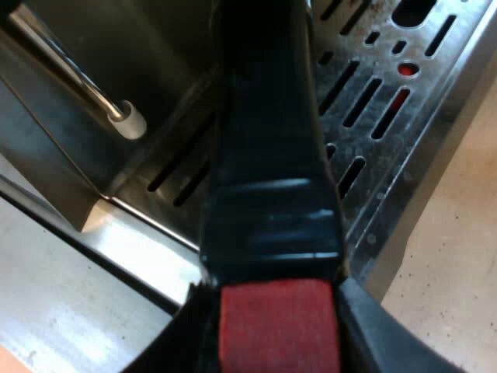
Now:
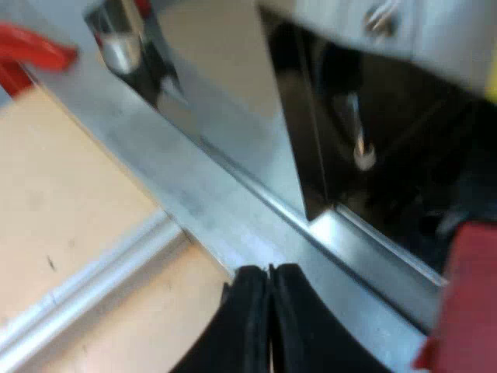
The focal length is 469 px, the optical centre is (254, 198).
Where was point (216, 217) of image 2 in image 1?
out of view
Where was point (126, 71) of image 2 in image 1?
out of view
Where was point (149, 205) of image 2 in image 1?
out of view
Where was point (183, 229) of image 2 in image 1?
out of view
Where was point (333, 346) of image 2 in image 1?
on the gripper
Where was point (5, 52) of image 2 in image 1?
out of view
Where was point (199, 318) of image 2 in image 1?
out of view
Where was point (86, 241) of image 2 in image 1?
out of view
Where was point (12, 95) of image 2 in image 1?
out of view
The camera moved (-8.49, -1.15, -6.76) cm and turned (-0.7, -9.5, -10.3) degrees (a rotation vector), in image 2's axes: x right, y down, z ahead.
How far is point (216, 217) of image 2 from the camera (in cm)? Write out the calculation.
Match in image 1: out of view, so can't triangulate
Estimated depth ≈ 31.5 cm
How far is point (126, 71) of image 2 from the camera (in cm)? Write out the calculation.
Match in image 1: out of view, so can't triangulate
Estimated depth ≈ 40.8 cm
